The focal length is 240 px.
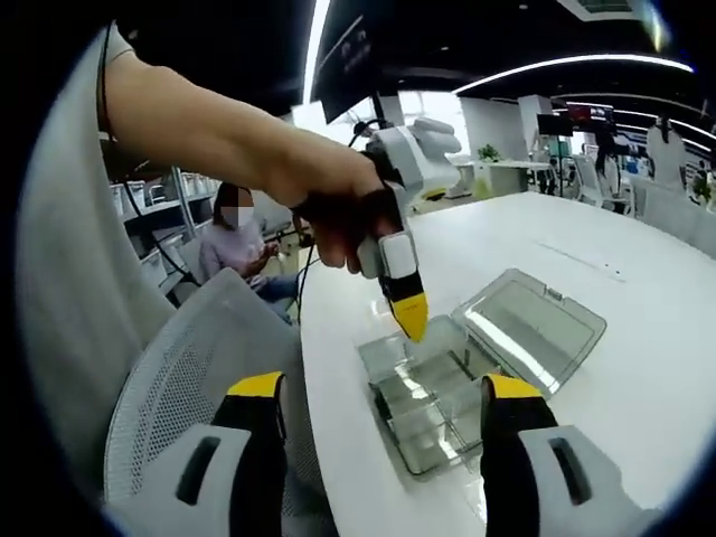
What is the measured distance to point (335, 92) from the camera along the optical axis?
0.848m

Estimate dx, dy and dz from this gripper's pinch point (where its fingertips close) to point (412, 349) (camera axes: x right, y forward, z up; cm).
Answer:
(3.3, 15.6, -4.2)

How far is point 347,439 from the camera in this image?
0.648ft

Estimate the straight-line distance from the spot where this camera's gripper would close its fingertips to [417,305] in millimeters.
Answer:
70

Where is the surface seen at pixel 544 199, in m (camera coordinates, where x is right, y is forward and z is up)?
(0.813, 0.897, 0.353)

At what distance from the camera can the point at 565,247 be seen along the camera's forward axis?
447 millimetres

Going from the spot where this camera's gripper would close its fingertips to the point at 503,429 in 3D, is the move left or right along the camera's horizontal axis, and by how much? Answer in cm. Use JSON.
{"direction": "right", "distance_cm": 2.8}

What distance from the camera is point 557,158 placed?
2812mm

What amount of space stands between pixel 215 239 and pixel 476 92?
19.090 ft

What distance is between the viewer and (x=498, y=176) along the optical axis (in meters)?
3.467

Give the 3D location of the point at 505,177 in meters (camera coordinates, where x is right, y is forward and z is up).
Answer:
(2.266, 3.494, 1.681)

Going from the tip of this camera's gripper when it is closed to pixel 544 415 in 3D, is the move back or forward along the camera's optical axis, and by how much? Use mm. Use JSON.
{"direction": "back", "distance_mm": 73}

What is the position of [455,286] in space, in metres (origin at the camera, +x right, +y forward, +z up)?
(0.145, 0.416, -0.027)

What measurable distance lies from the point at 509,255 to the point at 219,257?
1.267m

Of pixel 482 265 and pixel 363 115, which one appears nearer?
pixel 482 265

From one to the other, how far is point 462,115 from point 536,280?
558.6cm

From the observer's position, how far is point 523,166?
297.8cm

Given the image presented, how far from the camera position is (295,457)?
0.598 ft

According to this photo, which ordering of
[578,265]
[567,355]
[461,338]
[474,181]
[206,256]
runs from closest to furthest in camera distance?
[567,355], [461,338], [578,265], [206,256], [474,181]

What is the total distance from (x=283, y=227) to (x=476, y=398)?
155.72 inches

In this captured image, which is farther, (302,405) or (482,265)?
(482,265)

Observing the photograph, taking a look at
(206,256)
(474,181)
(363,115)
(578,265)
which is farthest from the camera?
(474,181)

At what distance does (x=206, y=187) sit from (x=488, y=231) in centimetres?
292.9

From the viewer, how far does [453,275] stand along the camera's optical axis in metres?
0.455

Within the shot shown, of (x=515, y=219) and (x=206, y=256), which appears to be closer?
(x=515, y=219)

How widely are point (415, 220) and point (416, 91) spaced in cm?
477.6

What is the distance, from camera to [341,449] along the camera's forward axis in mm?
187
